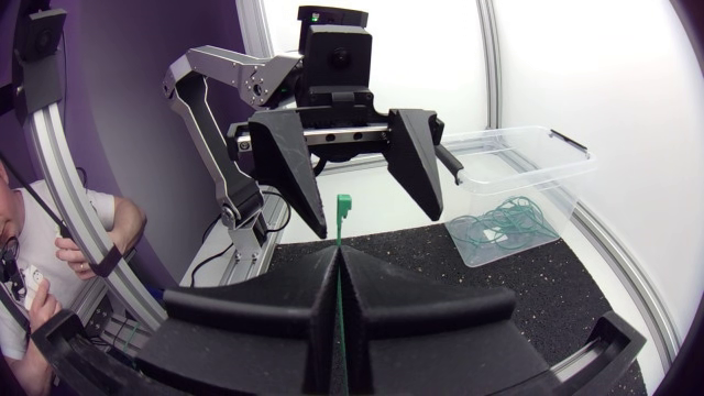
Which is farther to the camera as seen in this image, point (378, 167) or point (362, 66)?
point (378, 167)

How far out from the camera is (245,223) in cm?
45.9

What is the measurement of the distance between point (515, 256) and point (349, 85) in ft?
1.320

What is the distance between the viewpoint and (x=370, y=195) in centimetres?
65.6

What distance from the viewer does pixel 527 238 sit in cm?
34.1

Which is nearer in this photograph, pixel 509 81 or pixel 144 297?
pixel 144 297

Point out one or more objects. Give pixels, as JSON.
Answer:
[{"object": "transparent bin", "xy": [528, 154]}]

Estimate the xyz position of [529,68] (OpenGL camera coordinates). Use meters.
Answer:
(0.519, 0.323, -0.488)

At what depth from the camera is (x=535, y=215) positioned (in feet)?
1.022

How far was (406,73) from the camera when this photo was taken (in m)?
0.707

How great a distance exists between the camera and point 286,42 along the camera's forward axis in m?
0.660

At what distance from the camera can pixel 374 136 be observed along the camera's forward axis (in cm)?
17.9

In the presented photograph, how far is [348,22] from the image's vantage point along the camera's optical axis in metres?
0.186

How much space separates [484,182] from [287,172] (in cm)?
24.7

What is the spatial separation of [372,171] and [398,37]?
433 millimetres

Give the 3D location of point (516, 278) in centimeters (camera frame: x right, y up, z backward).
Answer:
(28.4, -15.2, -31.3)

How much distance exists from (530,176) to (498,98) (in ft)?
1.898

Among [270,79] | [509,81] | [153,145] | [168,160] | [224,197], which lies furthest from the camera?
[168,160]
